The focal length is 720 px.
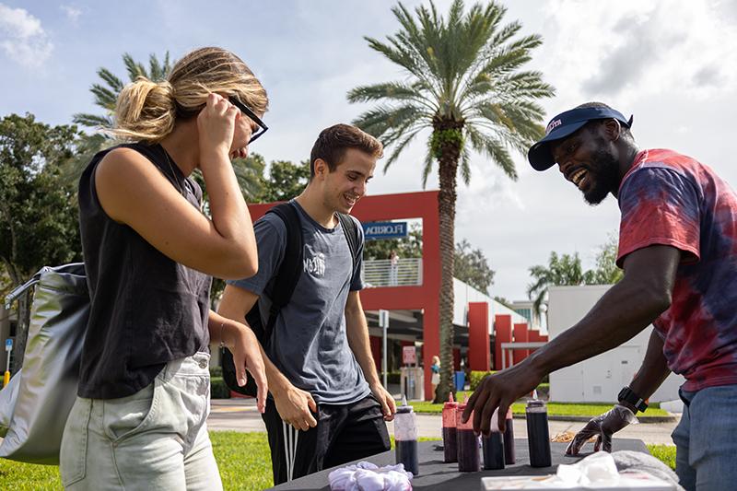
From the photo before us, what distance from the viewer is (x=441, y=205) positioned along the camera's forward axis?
2212 cm

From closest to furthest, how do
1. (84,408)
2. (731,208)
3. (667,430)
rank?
(84,408)
(731,208)
(667,430)

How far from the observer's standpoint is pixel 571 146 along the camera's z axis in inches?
90.0

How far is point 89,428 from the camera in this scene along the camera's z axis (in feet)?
5.44

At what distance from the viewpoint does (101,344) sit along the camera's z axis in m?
1.72

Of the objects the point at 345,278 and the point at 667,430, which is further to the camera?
the point at 667,430

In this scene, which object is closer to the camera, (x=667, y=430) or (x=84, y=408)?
(x=84, y=408)

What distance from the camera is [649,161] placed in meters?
1.96

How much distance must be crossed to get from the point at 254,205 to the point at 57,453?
79.6 ft

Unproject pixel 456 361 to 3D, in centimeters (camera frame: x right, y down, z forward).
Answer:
(610, 805, 5000)

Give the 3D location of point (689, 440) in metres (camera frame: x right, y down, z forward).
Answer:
(0.93, 0.57, 2.09)

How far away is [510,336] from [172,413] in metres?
41.7

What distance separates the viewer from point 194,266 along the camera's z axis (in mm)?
1696

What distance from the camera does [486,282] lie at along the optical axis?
2859 inches

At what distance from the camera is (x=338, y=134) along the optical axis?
11.3 feet

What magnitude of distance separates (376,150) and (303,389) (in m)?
1.22

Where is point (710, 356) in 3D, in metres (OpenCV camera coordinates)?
(0.93, 0.30, 1.95)

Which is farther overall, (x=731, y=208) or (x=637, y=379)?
(x=637, y=379)

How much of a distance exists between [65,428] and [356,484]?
0.79 metres

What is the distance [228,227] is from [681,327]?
1.29 m

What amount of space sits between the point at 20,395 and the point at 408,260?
924 inches

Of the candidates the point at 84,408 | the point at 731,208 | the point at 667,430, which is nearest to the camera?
the point at 84,408

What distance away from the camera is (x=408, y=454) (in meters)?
2.48
